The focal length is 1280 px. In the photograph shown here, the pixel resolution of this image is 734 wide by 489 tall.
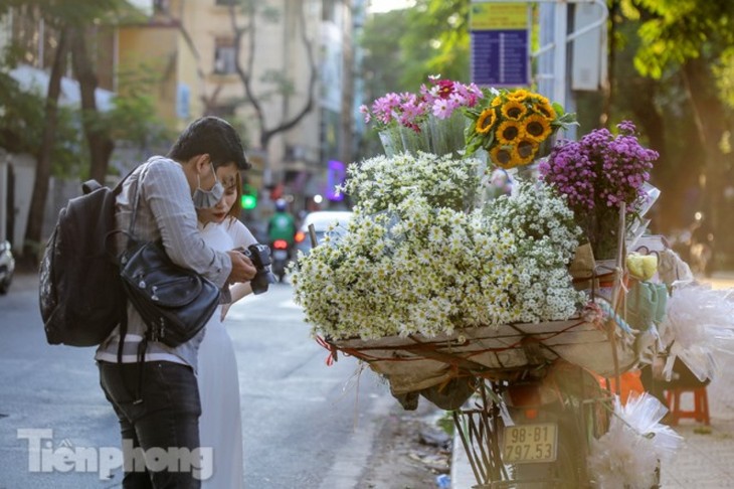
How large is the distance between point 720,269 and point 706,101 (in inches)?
326

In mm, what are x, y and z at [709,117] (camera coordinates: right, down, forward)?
(8497, -3157, 31875)

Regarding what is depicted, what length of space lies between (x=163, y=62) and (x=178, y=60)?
1554 mm

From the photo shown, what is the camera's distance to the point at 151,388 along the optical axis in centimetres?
397

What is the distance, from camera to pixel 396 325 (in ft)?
15.1

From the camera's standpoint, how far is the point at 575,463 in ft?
17.0

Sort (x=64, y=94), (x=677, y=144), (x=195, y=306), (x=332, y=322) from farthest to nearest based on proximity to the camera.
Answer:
1. (x=677, y=144)
2. (x=64, y=94)
3. (x=332, y=322)
4. (x=195, y=306)

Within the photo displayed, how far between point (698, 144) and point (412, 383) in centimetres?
4291

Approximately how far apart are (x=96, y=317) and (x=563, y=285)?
1689mm

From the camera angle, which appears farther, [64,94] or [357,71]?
[357,71]

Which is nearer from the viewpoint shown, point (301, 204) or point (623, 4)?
point (623, 4)

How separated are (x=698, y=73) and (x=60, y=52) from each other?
591 inches

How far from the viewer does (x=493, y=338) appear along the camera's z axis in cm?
473

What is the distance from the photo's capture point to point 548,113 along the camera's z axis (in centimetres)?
517

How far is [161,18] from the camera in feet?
148

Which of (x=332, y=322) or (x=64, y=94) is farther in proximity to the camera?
(x=64, y=94)

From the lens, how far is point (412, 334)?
15.3 ft

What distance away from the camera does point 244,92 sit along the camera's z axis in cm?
5847

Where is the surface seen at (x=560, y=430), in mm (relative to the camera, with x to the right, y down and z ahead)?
(780, 748, 5176)

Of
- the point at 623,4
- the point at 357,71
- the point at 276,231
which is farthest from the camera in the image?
the point at 357,71

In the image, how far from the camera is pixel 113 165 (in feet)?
116

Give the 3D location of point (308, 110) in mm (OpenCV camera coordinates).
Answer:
(-2369, -5405, 51719)

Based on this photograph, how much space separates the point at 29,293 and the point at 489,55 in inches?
416
